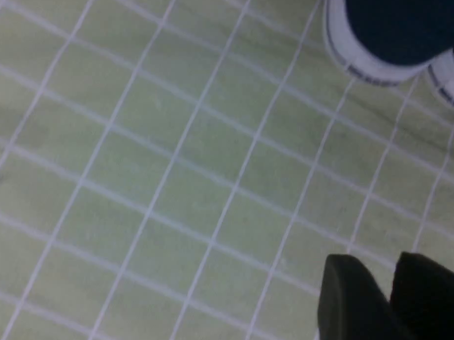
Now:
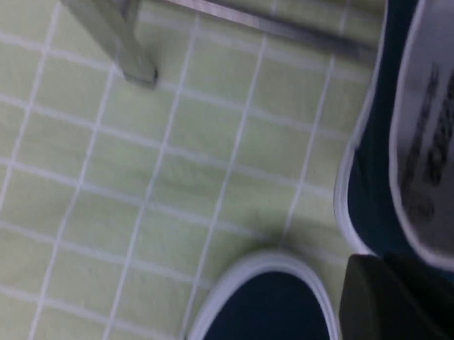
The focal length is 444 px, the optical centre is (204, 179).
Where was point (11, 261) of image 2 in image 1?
[85, 79]
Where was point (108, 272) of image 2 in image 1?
[180, 110]
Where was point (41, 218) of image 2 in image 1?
[121, 45]
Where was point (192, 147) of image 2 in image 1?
[271, 14]
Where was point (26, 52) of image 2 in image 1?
out of view
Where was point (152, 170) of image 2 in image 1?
[233, 26]
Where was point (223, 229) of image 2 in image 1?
[290, 91]
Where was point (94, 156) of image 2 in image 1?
[181, 0]
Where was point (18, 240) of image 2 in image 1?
[95, 61]
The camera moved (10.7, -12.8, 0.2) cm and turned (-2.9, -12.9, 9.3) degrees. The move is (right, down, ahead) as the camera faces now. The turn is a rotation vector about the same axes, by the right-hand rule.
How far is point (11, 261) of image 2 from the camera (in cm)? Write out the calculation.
Same point in image 1: (85, 79)
Lens distortion: small
Without the rotation = (85, 79) rotated by (2.9, 12.9, -9.3) degrees = (171, 71)
Parallax in y = 71 − 261 = -190 px
Pixels from centre = 71 − 179 = -108 px
Depth = (focal length × move down − pixels from centre × move ahead) ÷ parallax = (444 × (-12.8) − (-108) × 0.2) ÷ (-190) = (-5683.2 − (-21.6)) ÷ (-190) = -5661.6 ÷ (-190) = 29.8 cm
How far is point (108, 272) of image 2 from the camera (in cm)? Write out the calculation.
Same point in image 1: (180, 110)
Lens distortion: small
Without the rotation = (180, 110) rotated by (2.9, 12.9, -9.3) degrees = (268, 83)
Parallax in y = 83 − 272 = -189 px
Pixels from centre = 83 − 179 = -96 px
Depth = (focal length × move down − pixels from centre × move ahead) ÷ parallax = (444 × (-12.8) − (-96) × 0.2) ÷ (-189) = (-5683.2 − (-19.2)) ÷ (-189) = -5664 ÷ (-189) = 30.0 cm
